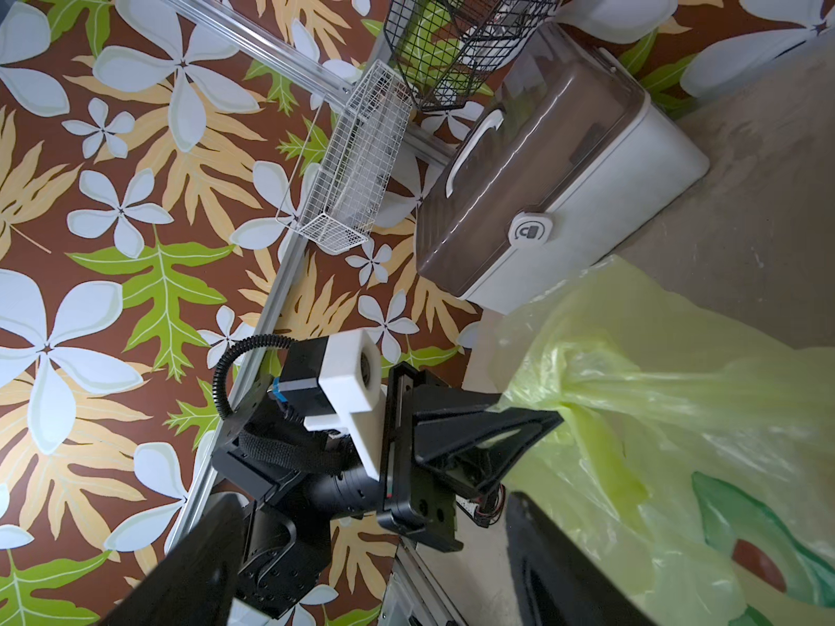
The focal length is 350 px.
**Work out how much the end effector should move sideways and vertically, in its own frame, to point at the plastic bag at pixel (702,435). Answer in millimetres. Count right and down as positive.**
137, 21

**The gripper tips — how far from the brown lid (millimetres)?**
422

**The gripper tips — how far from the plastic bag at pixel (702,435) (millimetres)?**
147

